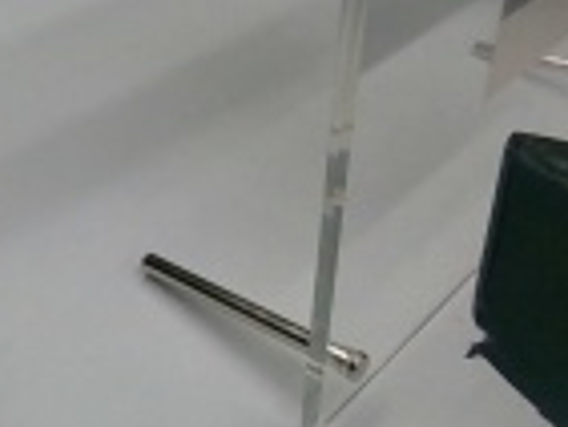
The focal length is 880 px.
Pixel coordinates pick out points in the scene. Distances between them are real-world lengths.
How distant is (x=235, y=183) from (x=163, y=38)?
0.104m

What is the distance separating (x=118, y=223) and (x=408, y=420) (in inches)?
4.04

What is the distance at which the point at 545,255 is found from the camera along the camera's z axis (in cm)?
9.8

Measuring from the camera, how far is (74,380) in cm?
21.9

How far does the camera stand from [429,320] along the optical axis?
266 millimetres

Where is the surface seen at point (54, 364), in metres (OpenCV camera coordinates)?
(-0.060, 0.040, 0.221)

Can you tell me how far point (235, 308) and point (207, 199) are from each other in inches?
2.06

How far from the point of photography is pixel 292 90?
0.353 m

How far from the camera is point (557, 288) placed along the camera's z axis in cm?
9.7

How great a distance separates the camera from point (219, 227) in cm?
27.9

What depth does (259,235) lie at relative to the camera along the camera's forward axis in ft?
0.916

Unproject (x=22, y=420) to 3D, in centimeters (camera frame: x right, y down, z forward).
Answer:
(-6.4, 5.1, 20.6)

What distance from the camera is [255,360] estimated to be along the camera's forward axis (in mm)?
238

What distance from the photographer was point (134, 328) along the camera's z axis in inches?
9.36

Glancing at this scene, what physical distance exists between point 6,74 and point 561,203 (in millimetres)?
272

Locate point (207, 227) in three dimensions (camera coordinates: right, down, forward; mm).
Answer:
(-25, 4, 277)

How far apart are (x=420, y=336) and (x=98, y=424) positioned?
98 mm
